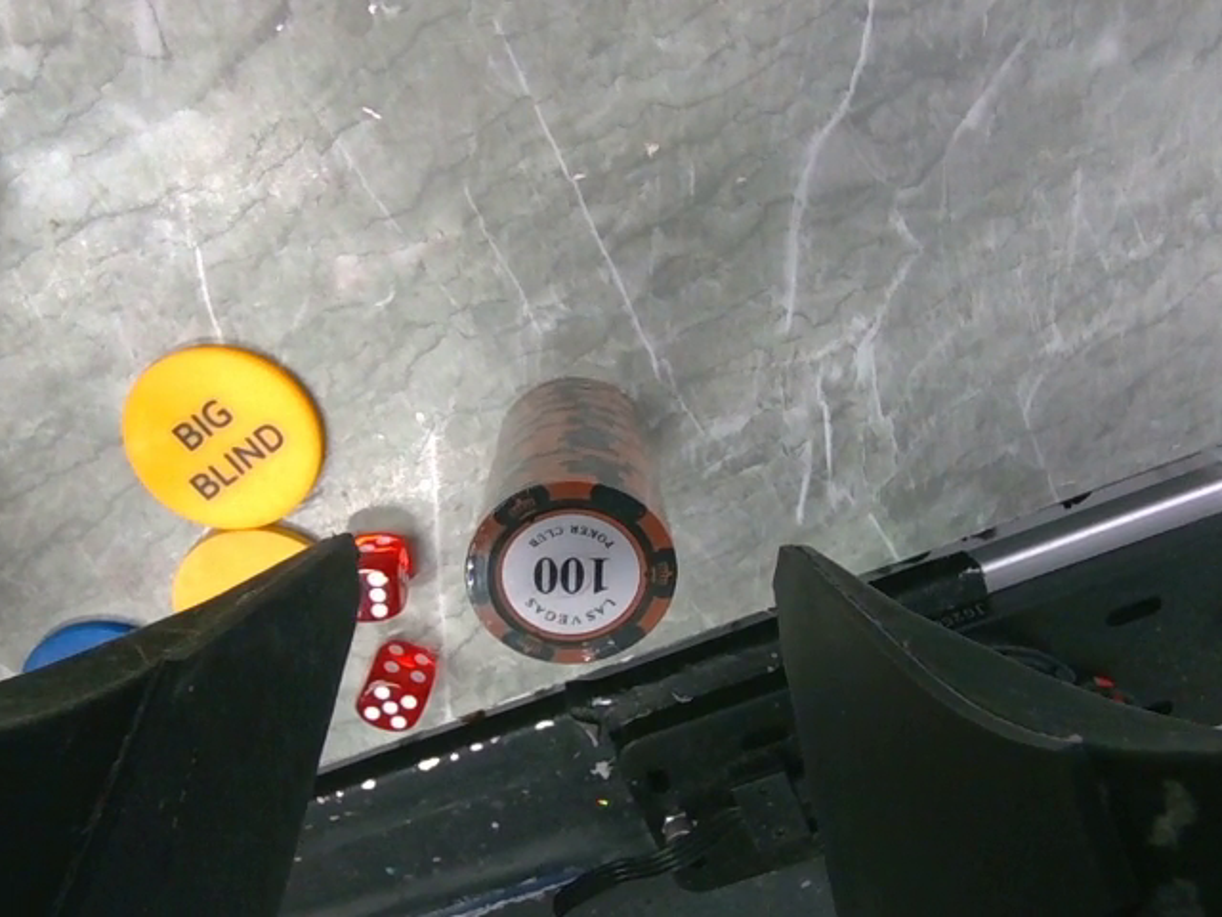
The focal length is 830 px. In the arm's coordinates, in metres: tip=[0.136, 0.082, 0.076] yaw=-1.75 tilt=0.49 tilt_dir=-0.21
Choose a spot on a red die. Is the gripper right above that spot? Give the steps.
Red die: at (403, 673)
Where the gripper would land: (564, 546)
Error right in the picture ≈ -0.047 m
Error up in the picture ≈ -0.067 m
Picture right, in the arm's axes = (cos(yaw), sin(yaw)) = (cos(-1.75), sin(-1.75)) = (-0.178, -0.984)
Picture up, in the arm's axes = (-sin(yaw), cos(yaw)) = (0.984, -0.178)
Move = error right × picture right + error up × picture up = -0.047 × (-0.178, -0.984) + (-0.067) × (0.984, -0.178) = (-0.058, 0.058) m
Target = tip + move = (0.136, 0.082) + (-0.058, 0.058) = (0.078, 0.140) m
Distance to move = √((-0.058)² + 0.058²) = 0.082 m
Lined up (within 0.02 m)? 0.082 ≥ 0.02, so no
